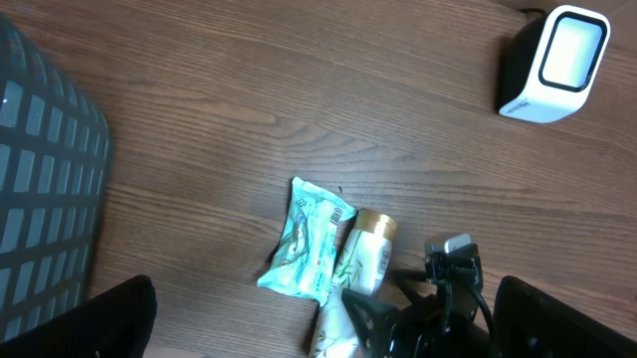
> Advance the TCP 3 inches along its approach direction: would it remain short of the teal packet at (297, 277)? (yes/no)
Yes.
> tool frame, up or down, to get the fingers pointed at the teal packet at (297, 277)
Down.
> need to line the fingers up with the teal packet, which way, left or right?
Left.
